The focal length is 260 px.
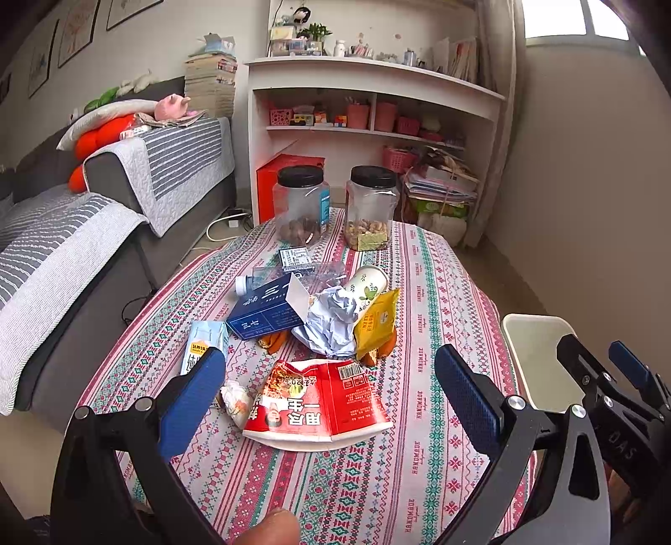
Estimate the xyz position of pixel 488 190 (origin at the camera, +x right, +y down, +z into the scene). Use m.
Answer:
(0.675, -0.368, 0.903)

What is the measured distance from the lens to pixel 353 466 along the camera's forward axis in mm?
220

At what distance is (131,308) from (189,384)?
29.23 inches

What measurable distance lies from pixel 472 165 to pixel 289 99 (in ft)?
3.063

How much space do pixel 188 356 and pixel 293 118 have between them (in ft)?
3.702

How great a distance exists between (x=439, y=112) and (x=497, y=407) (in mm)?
1393

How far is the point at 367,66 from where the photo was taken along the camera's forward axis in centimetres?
67.1

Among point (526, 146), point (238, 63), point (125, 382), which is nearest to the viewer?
point (125, 382)

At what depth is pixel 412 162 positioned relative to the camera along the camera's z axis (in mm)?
1100

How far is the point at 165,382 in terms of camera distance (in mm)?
274

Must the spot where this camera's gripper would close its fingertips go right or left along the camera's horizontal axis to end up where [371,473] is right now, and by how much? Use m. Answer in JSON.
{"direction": "right", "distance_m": 0.044}

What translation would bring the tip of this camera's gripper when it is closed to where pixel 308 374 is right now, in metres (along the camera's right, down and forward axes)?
(-0.023, 0.070, 0.133)

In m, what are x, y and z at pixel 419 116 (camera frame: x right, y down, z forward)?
(0.438, -0.787, 1.032)

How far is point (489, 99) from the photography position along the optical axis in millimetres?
691

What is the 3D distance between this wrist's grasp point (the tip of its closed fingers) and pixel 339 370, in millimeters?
148

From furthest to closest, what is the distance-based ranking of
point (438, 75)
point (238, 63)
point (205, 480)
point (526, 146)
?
1. point (238, 63)
2. point (526, 146)
3. point (438, 75)
4. point (205, 480)

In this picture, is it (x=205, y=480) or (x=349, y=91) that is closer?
(x=205, y=480)

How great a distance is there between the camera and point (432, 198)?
0.983 metres

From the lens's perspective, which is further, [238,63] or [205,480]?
[238,63]

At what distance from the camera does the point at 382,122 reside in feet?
3.384

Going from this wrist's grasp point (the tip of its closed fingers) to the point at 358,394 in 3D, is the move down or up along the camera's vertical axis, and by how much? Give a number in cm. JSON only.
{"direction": "down", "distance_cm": 8.9}

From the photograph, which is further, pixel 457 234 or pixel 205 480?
pixel 457 234

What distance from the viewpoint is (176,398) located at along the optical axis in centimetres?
6.7

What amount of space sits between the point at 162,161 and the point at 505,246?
1.353 metres

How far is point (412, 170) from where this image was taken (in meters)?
1.042

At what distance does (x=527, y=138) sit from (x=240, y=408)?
1.249 m

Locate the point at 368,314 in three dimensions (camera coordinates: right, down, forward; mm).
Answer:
(57, 55, 378)
